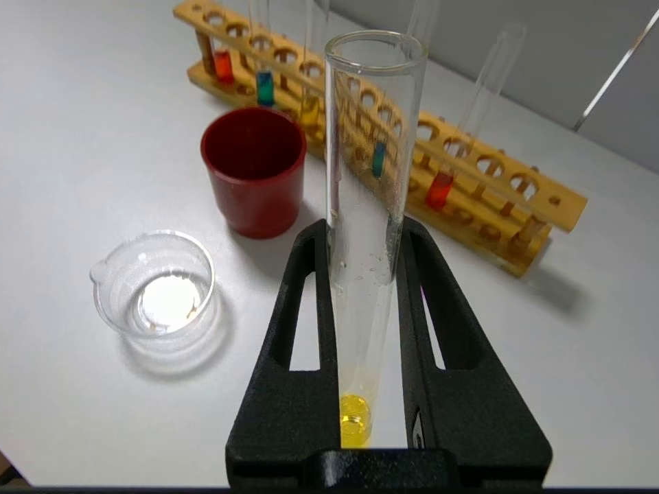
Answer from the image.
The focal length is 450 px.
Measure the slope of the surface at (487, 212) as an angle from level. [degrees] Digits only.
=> 1
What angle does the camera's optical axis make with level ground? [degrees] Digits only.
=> 58
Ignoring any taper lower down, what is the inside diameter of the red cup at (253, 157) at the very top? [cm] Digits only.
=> 7.5
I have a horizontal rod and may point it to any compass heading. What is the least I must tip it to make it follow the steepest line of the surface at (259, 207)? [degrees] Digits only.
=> 85
